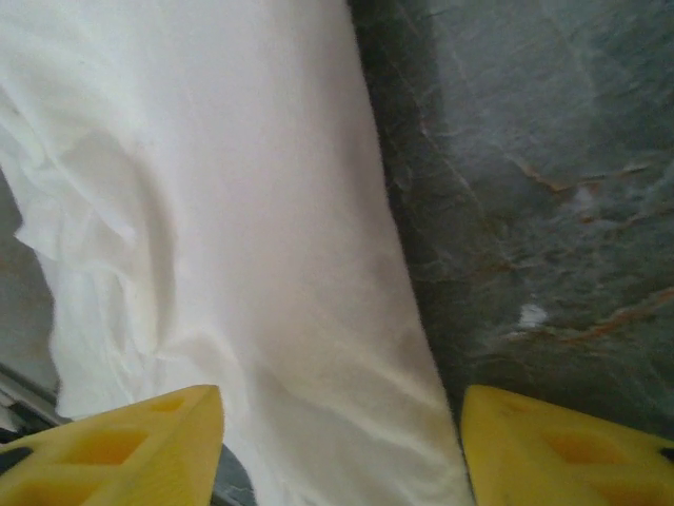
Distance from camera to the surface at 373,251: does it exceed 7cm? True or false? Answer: True
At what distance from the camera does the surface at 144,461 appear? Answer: Approx. 6.1cm
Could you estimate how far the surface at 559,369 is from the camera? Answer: Approx. 8.3cm
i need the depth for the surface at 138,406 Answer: Approx. 7.9cm
